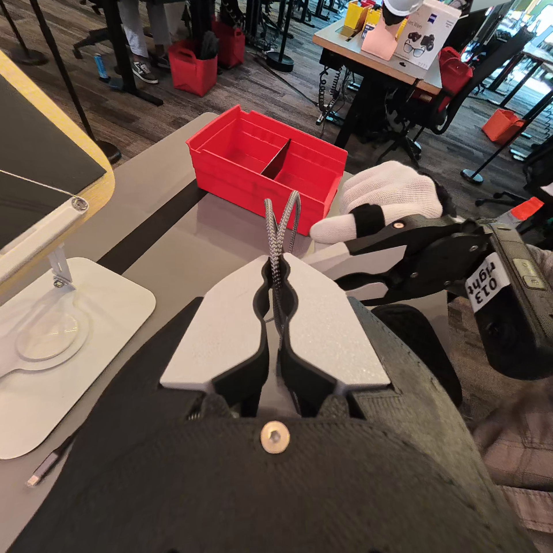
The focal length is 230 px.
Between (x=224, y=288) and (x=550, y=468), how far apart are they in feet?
1.290

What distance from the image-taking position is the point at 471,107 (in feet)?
13.081

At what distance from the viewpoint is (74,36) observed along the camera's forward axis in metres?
2.308

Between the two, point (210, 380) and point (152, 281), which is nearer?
point (210, 380)

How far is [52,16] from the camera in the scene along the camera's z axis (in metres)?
2.431

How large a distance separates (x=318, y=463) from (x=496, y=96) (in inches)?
289.05

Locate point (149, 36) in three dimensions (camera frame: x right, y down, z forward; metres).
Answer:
(-1.429, -2.709, 2.618)

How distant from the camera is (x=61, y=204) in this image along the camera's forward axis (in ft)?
0.715

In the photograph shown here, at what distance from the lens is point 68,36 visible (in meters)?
2.282

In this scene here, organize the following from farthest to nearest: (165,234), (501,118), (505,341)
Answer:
(501,118) > (165,234) > (505,341)

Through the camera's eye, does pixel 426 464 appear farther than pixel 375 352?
No

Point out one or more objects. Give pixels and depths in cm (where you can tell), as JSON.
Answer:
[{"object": "red divided bin", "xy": [266, 167]}, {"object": "tilted board", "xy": [39, 149], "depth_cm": 21.2}, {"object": "grey braided cable", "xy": [281, 227]}, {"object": "loose plug", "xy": [45, 469], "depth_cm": 24.1}]

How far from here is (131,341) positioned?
1.075 ft

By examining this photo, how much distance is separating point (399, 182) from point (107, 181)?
297 millimetres

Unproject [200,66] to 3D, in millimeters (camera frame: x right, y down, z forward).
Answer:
(-660, -1819, 2011)

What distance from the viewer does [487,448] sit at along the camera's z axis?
1.000 ft

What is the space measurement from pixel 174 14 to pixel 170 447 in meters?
3.684

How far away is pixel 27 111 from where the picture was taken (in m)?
0.210
